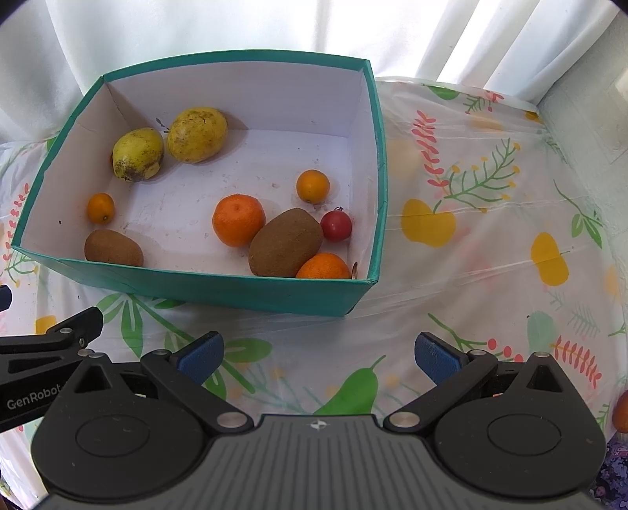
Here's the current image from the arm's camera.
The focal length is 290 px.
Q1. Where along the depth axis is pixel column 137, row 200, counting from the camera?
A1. approximately 10.6 in

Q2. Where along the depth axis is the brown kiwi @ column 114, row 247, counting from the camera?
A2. approximately 8.7 in

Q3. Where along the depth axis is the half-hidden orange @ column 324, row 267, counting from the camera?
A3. approximately 8.6 in

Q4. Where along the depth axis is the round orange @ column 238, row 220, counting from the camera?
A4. approximately 9.2 in

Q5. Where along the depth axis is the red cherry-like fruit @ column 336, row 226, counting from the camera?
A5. approximately 9.8 in

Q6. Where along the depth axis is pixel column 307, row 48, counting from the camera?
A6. approximately 11.6 in

